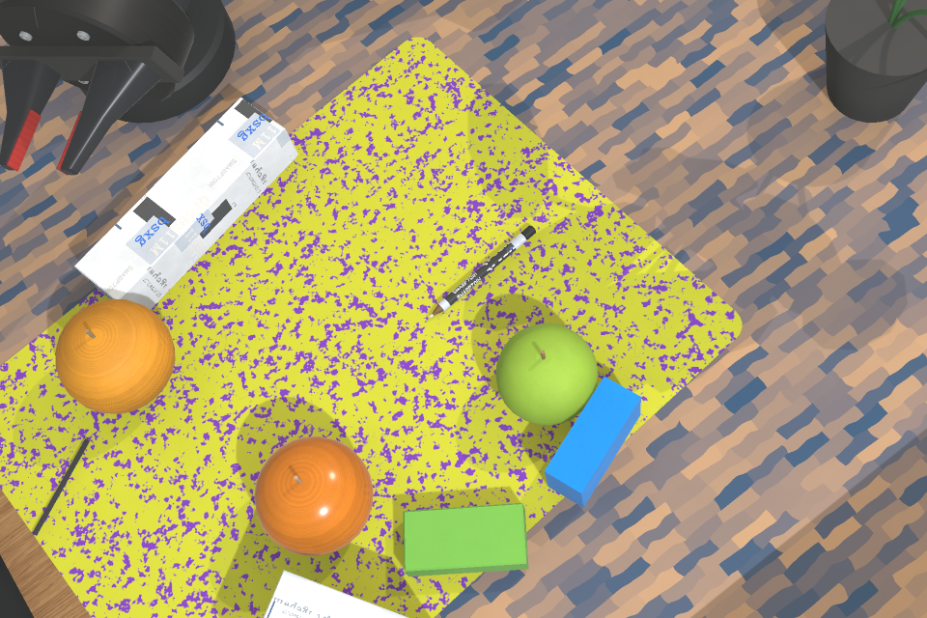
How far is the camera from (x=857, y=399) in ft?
2.448

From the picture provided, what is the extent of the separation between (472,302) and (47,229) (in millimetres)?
338

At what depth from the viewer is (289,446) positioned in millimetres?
721

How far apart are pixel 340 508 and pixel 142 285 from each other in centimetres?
23.4

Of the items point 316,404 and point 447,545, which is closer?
point 447,545

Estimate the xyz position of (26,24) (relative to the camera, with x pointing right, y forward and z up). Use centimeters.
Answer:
(-17.8, 46.8, 11.6)

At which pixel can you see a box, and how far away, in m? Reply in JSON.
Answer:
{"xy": [189, 207], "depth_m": 0.823}

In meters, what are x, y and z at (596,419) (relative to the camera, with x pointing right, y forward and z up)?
(0.084, 0.723, -0.070)

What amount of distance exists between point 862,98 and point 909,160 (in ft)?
0.194

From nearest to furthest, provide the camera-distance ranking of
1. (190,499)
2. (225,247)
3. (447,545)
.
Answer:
(447,545)
(190,499)
(225,247)

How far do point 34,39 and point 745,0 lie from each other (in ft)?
1.887

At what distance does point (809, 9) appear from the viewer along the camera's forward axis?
86.8 centimetres

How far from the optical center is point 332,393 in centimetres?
79.4

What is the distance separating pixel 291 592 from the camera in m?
0.675

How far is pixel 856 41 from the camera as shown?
2.502ft

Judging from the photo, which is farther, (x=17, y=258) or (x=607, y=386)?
(x=17, y=258)

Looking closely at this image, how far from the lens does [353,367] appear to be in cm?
80.0

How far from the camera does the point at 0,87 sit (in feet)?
3.082

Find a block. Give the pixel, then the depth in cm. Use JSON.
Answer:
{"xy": [464, 540], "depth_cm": 72.2}
